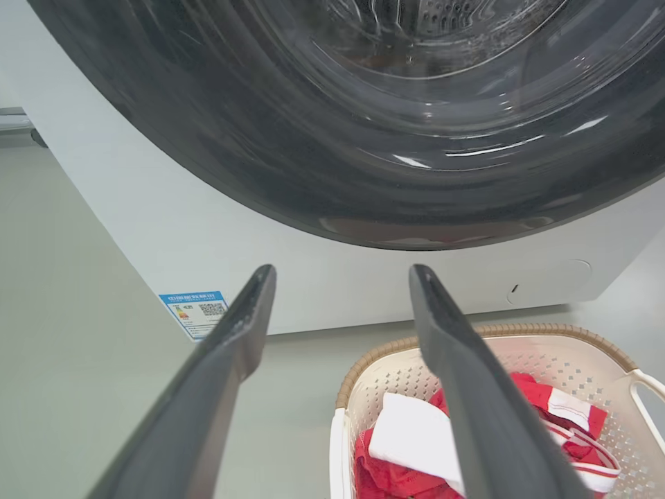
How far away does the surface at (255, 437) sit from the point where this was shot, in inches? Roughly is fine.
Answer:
Roughly 16 in
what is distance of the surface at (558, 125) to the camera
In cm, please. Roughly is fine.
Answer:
Roughly 25 cm
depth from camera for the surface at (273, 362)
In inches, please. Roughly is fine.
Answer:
Roughly 19 in
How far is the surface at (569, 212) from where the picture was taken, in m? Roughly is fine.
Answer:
Roughly 0.28 m
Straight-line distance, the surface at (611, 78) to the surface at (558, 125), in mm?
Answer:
Roughly 46 mm
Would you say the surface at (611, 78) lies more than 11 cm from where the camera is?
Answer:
Yes
